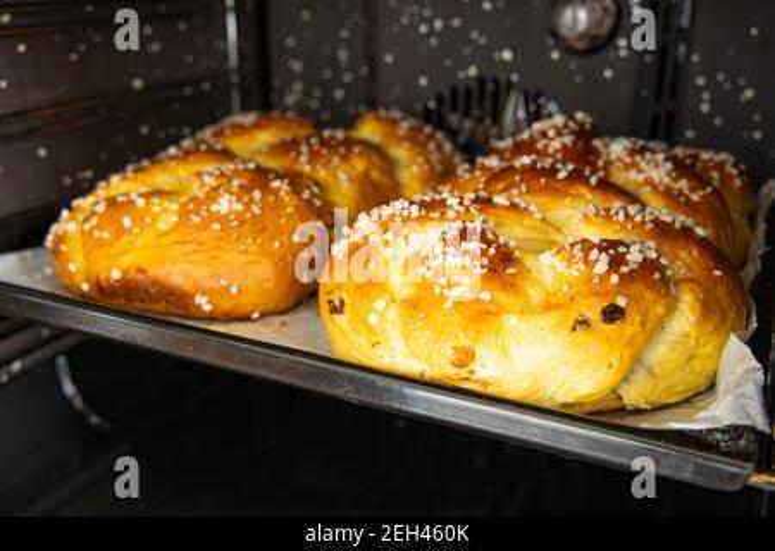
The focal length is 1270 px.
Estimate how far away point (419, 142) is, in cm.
73.8
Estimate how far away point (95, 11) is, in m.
0.68
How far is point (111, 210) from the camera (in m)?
0.62
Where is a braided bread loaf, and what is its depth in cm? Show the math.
Pixel: (219, 216)
Edges: (61, 274), (429, 150)
Apparent span = √((429 - 61)² + (274 - 150)²) = 388 px
Actual span ≈ 19.0 cm
Depth = focal length · actual span / apparent span = 1270 · 19.0 / 388 = 62.2 cm
